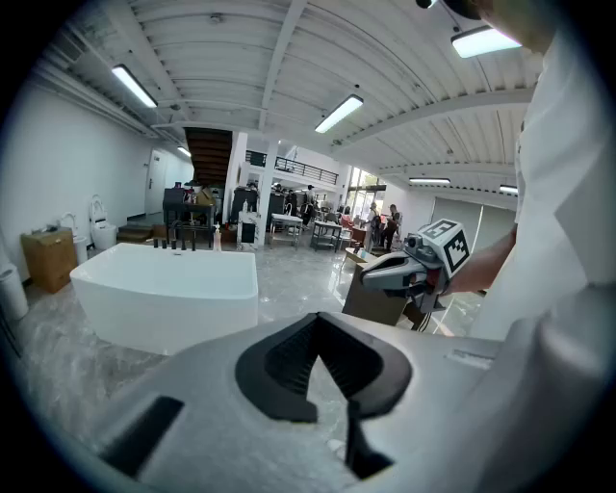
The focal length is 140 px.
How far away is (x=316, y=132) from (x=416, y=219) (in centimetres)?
479.7

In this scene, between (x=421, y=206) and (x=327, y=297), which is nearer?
(x=327, y=297)

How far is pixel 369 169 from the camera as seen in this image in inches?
167.69

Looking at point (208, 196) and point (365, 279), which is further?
point (208, 196)

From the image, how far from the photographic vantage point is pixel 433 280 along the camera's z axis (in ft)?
0.64

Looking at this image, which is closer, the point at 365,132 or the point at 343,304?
the point at 343,304

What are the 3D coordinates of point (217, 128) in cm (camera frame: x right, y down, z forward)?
(-226.5, -274.4, 255.3)

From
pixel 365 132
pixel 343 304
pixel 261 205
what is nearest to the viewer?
pixel 343 304

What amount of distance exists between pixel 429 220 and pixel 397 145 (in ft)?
11.09

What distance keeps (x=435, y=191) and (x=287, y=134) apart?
5.35m

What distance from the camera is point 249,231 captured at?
2985 mm

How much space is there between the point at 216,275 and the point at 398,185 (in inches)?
240.13

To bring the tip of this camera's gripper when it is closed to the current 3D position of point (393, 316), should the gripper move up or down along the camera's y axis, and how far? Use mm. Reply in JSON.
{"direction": "down", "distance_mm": 423}

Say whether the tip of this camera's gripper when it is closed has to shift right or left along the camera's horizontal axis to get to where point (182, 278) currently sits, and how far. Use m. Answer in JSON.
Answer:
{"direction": "left", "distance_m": 1.220}

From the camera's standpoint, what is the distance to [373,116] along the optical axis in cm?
193.1

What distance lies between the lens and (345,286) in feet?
7.82

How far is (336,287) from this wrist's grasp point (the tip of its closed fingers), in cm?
231.6

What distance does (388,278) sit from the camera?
0.21m

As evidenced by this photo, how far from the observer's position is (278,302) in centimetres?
168.0

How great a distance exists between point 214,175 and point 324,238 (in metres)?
4.35

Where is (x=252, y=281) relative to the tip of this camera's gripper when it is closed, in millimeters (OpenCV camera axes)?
(-422, 212, 843)

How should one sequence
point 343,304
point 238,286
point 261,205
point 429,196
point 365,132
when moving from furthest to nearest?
point 429,196 > point 261,205 > point 365,132 > point 343,304 > point 238,286

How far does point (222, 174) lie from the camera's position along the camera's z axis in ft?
13.76

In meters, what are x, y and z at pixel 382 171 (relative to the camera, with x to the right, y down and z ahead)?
(2.306, -2.358, 4.229)

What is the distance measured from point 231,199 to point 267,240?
4.830 ft

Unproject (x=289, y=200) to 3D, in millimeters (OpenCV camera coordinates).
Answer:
(-674, -1260, 4145)

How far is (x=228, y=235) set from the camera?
320.1cm
